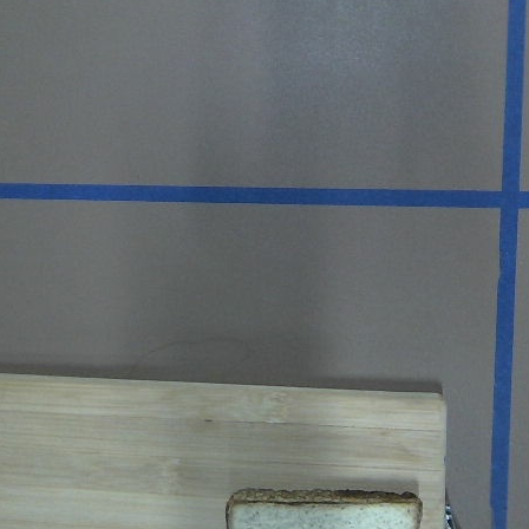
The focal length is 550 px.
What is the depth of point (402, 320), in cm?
32.9
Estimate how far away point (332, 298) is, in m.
0.33
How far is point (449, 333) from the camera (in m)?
0.33
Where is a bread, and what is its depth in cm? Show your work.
Location: (266, 520)
Edge pixels: (227, 519), (419, 519)
Size in the image = 419 - 227 = 192 px
Actual size ~ 10.7 cm
Depth = focal length * actual size / size in the image = 550 * 10.7 / 192 = 30.7 cm
